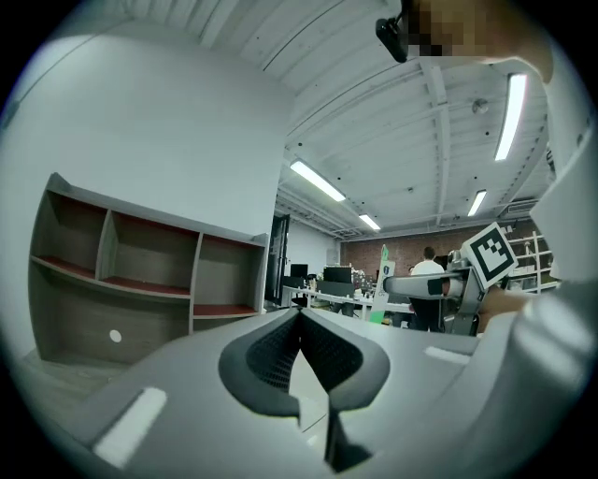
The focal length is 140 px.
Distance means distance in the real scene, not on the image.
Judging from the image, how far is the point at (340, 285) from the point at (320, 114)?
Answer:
Approx. 2612 millimeters.
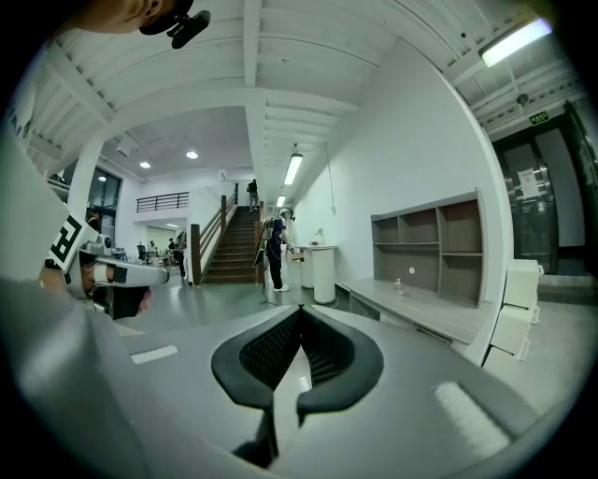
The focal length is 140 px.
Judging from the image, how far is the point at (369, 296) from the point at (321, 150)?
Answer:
Approx. 2677 millimeters.
